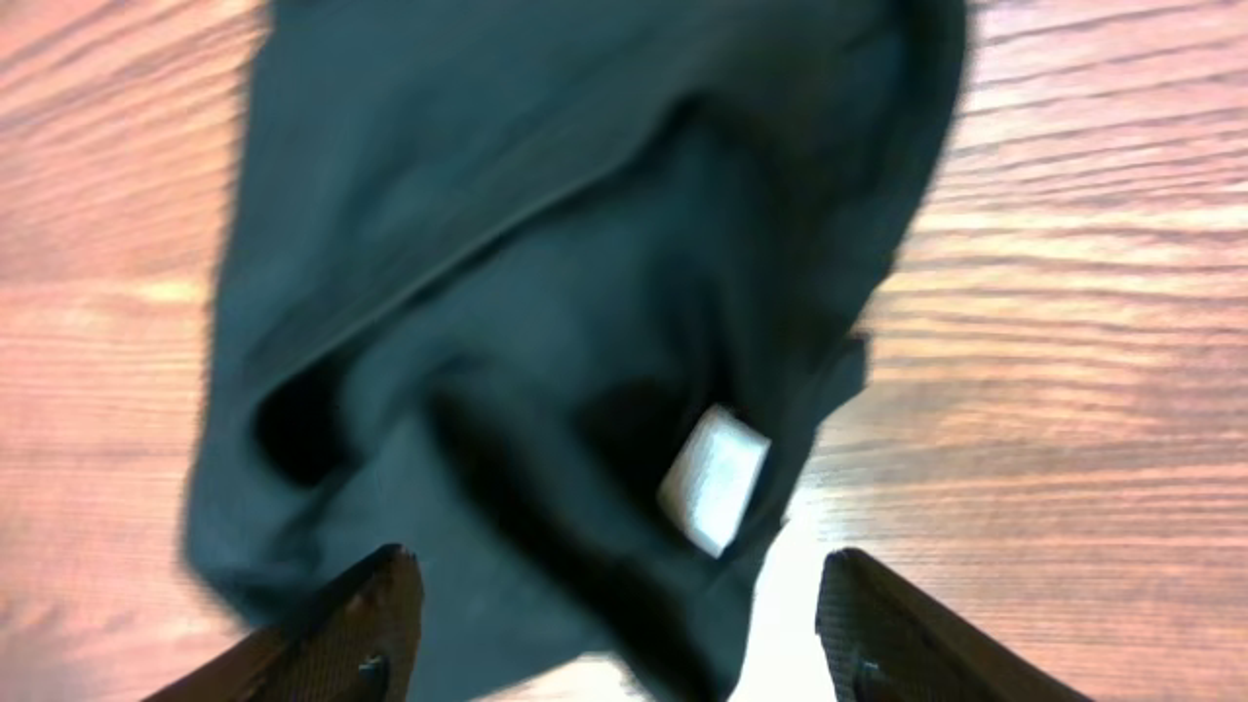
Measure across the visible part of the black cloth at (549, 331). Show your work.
Real span: about 23.6 cm
Edges: (219, 286), (862, 374)
Apparent span = sqrt((862 - 219)^2 + (374 - 286)^2) = 649 px
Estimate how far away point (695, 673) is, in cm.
23.2
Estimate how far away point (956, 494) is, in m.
0.203
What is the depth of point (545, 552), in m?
0.226
